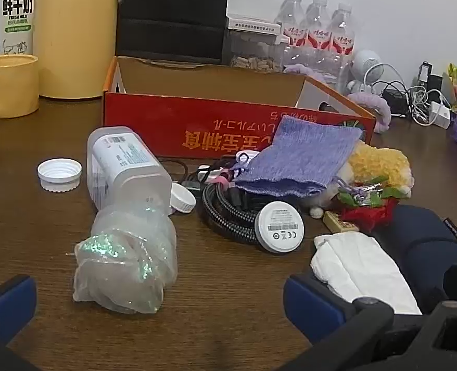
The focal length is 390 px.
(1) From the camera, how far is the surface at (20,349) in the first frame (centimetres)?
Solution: 17.6
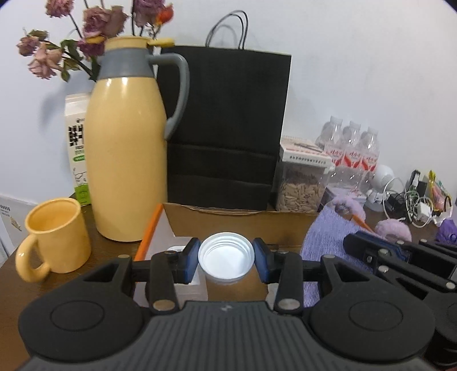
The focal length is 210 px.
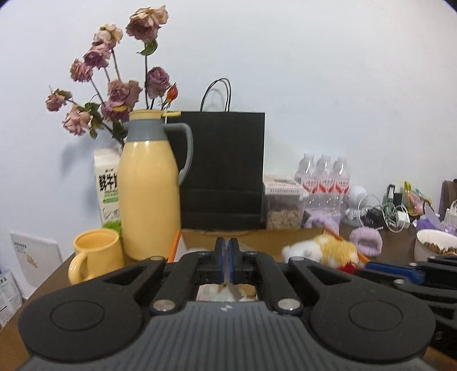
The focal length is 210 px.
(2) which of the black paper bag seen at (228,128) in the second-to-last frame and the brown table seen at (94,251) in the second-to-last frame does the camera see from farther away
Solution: black paper bag
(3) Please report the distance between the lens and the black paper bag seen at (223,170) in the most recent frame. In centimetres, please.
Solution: 54.5
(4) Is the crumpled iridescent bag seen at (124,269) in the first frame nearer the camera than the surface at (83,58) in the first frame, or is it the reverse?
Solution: crumpled iridescent bag seen at (124,269) in the first frame
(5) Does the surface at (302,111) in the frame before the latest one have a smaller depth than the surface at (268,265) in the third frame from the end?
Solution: No.
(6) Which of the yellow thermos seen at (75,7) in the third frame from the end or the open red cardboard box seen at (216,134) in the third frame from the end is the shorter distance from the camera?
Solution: open red cardboard box
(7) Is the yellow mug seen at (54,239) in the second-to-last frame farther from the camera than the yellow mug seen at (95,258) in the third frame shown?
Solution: No.
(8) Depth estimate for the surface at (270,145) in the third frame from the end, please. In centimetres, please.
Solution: 44.4
